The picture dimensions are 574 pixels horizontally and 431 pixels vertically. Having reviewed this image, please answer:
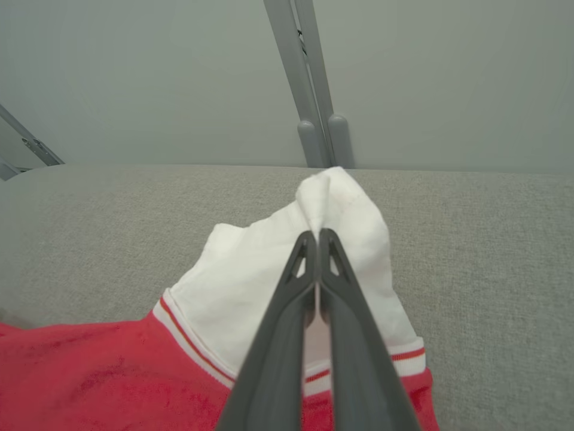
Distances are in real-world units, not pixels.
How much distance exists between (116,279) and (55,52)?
0.671 metres

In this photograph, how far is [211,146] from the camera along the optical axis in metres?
0.736

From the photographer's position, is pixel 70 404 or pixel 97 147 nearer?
pixel 70 404

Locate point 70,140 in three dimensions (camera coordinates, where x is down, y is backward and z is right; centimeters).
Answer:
(-22.9, -93.0, -66.4)

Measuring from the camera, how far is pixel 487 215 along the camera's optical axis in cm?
22.6

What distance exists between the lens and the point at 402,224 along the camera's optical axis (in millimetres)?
238

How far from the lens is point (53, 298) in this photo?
284 millimetres

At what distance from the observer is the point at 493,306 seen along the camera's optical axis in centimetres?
17.6

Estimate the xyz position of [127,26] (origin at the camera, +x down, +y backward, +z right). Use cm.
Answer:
(-35.1, -55.2, -29.6)

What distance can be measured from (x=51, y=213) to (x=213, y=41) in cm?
37.4

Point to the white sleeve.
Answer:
(259, 264)

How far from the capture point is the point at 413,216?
0.793 ft

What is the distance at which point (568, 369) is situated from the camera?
0.146m

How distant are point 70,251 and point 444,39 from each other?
545 mm

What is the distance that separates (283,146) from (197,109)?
0.671 feet

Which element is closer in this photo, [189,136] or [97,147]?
[189,136]

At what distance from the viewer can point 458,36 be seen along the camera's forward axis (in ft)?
1.286

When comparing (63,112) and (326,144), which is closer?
(326,144)
